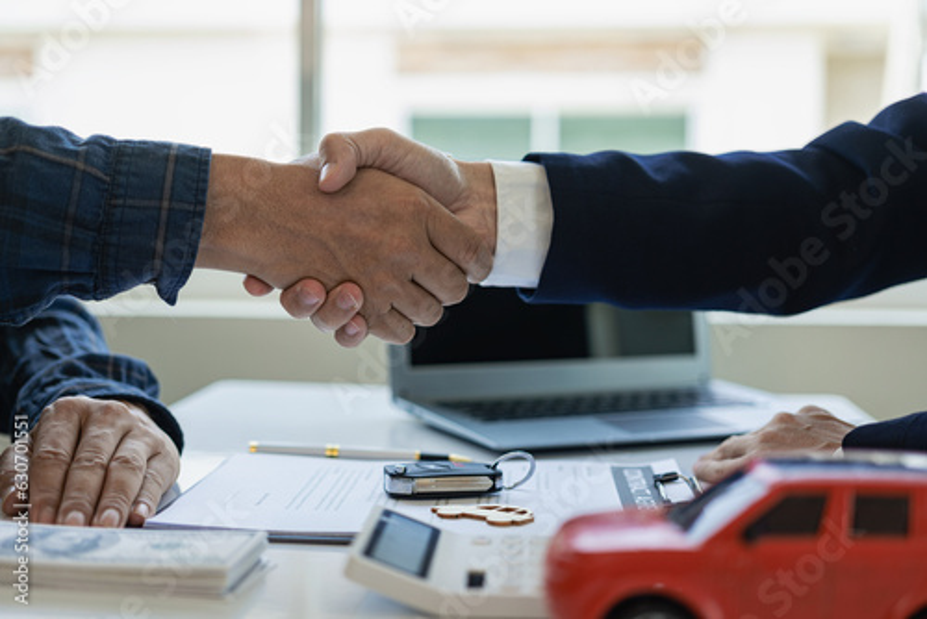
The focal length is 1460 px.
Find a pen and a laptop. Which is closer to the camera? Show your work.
Pen: at (349, 453), depth ≈ 98.2 cm
Laptop: at (568, 377), depth ≈ 129.6 cm
Depths: 98.2 < 129.6
Answer: pen
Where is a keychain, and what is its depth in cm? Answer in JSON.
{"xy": [451, 477], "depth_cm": 87.0}
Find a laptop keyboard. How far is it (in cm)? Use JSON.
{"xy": [588, 404], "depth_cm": 122.0}
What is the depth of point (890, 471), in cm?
65.7
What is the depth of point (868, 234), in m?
0.97
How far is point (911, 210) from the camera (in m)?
0.98
